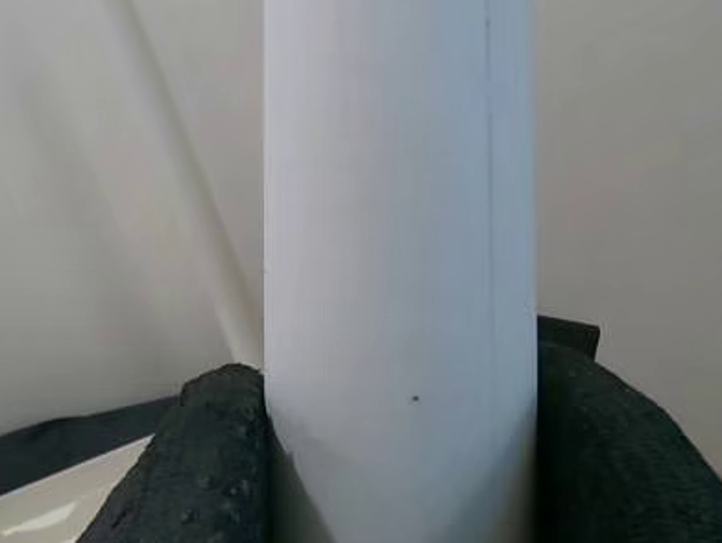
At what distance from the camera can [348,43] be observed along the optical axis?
0.077 metres

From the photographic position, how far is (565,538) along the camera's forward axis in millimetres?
74

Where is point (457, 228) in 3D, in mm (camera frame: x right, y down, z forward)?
(10, -4, 78)

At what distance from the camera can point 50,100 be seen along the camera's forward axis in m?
0.661

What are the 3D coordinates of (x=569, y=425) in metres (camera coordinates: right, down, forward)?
(0.021, 0.016, 0.076)

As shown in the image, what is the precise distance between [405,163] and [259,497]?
1.42 inches

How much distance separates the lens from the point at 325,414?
78 millimetres

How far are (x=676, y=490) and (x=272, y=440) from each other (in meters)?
0.040

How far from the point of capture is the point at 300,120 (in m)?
0.080

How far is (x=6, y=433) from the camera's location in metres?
0.828

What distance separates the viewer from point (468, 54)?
0.076m

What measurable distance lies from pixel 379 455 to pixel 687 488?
0.028 meters

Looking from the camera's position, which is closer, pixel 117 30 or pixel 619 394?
pixel 619 394

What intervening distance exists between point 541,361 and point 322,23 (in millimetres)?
43

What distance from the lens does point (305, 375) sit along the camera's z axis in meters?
0.080

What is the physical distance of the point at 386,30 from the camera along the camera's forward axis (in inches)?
2.97

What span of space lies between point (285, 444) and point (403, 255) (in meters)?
0.024

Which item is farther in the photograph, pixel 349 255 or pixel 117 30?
pixel 117 30

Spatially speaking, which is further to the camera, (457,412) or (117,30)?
(117,30)

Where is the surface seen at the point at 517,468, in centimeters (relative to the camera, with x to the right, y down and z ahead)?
(1.6, 2.1, 7.9)

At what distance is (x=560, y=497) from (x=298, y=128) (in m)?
0.047
